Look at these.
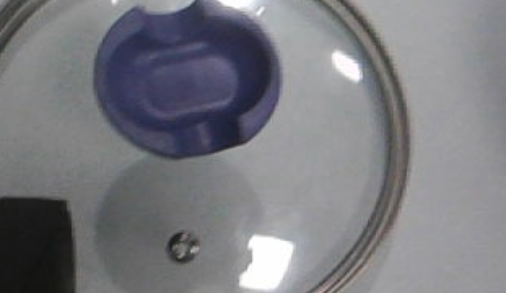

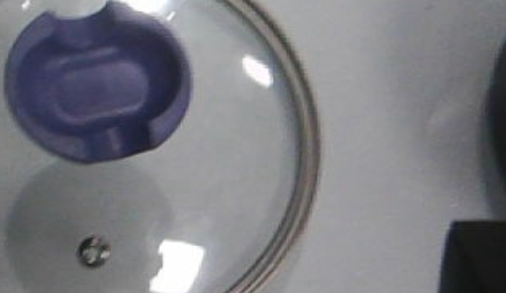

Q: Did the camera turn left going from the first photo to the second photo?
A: No.
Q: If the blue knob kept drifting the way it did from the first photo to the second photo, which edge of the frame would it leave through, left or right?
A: Left.
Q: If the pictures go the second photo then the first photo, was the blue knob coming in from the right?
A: No.
